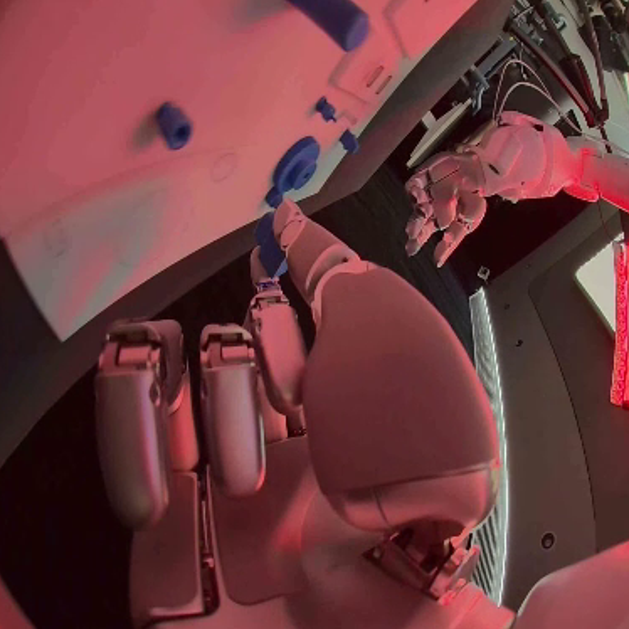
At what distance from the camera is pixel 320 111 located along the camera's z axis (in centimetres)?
17.1

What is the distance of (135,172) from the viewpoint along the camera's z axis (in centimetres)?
8.9

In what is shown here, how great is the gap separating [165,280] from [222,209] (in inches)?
3.41

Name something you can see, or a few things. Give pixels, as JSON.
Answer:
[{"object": "small blue peg", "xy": [268, 244]}]

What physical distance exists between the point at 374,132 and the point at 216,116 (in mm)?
342

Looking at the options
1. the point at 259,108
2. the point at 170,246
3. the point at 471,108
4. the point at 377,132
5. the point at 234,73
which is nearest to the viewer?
the point at 234,73

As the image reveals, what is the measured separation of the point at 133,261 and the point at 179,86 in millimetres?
114

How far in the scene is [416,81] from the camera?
267 millimetres

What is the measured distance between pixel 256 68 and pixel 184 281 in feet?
0.709

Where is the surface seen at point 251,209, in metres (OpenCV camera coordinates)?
(-0.073, -0.096, 0.243)

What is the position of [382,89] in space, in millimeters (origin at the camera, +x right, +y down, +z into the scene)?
(78, -209, 205)

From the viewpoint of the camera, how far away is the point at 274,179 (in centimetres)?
21.8

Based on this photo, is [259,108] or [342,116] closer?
[259,108]

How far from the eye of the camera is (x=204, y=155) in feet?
0.404

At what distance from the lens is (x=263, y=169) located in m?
0.194

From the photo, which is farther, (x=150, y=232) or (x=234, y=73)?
(x=150, y=232)

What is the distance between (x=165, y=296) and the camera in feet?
0.772

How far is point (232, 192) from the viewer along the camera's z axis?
18.6 cm
